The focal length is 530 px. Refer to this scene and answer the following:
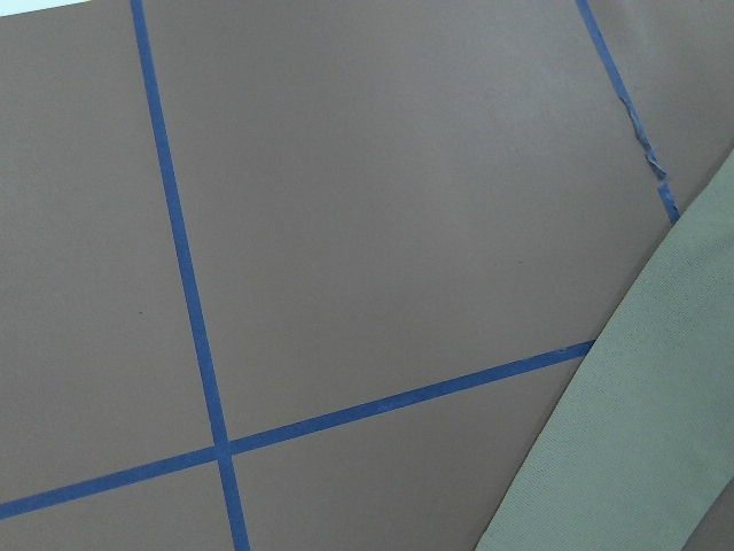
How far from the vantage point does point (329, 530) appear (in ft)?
1.219

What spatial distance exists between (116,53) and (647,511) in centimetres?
55.6

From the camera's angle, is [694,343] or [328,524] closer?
[328,524]

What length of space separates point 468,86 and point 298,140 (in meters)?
0.157

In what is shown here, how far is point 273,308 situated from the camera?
0.408 meters

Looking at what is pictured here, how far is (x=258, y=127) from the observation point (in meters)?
0.445

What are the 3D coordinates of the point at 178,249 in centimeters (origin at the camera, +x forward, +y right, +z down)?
(41.5, -14.7, -2.3)

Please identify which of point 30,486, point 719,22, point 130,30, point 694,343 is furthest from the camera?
point 719,22

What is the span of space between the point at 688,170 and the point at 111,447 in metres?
0.514

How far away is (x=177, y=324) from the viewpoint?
400 mm

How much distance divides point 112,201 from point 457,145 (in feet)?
0.930

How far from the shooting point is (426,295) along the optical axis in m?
0.419

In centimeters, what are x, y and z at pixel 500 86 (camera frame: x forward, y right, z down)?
(47.0, 11.7, -16.9)

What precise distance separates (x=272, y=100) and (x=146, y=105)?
104 millimetres

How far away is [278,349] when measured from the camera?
0.401 meters

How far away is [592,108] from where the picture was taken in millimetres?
471

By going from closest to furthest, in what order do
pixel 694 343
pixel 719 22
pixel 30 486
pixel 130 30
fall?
pixel 30 486 → pixel 694 343 → pixel 130 30 → pixel 719 22

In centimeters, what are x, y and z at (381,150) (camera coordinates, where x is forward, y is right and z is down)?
(44.7, 1.2, -10.7)

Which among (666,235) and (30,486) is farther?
(666,235)

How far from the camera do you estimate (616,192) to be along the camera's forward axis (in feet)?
1.483

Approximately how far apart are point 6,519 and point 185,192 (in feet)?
0.859

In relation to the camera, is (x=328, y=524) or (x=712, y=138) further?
(x=712, y=138)

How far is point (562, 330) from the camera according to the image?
0.418 meters
